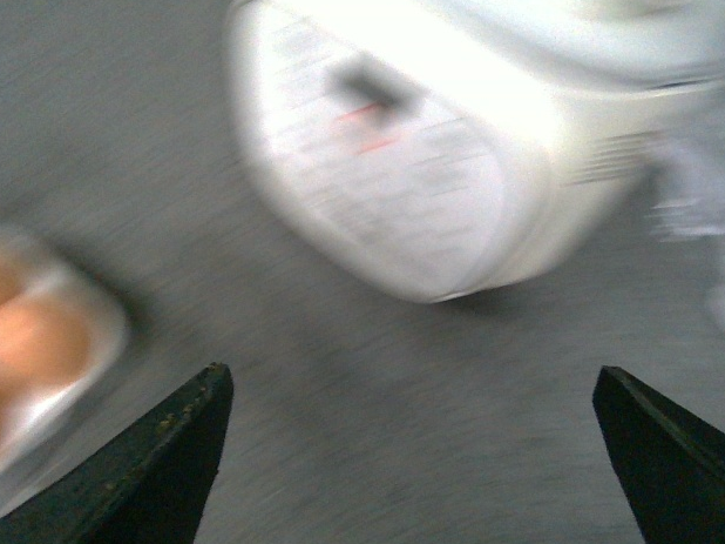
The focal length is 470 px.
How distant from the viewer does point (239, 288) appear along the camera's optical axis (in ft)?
0.901

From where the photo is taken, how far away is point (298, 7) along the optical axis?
0.151 metres

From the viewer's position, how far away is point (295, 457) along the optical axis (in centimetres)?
23.2

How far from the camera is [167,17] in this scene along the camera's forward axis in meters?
0.382

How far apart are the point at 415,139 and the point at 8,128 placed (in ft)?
0.974

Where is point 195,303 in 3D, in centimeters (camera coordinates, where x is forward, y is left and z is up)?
(26.6, 9.5, -1.8)

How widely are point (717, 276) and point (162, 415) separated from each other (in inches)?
14.28

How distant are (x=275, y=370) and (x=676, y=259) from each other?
0.919 ft

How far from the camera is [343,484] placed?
0.227m

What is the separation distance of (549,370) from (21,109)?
38.6 centimetres

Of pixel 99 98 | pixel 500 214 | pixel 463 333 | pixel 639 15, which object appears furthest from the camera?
pixel 99 98

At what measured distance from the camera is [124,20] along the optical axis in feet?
1.231

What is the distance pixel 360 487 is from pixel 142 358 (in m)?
0.132

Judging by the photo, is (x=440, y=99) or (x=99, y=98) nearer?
(x=440, y=99)

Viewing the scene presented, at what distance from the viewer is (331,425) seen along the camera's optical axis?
24.1cm

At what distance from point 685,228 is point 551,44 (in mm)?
267

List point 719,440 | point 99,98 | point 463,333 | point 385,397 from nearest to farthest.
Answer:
point 719,440 < point 385,397 < point 463,333 < point 99,98

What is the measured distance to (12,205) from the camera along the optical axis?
0.285 metres

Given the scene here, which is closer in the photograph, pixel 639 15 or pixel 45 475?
pixel 639 15

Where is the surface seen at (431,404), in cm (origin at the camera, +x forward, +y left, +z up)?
(25.2, -3.7, -7.2)

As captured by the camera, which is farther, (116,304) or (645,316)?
(645,316)

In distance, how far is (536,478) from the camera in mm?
237

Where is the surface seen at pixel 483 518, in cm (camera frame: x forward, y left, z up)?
(22.5, -5.9, -12.0)
